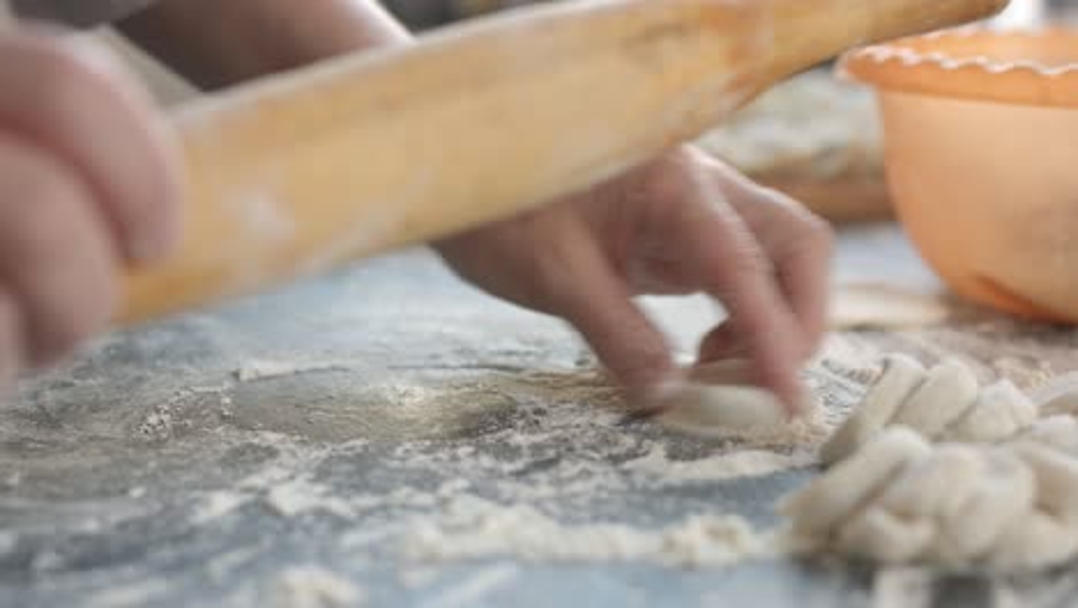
Q1. Along whichever side is longest, how long is the dough scrap @ (726,404)?
A1. 5.0 cm.

Q2. Depth reading at the dough scrap @ (726,404)?
A2. 69.0 cm.

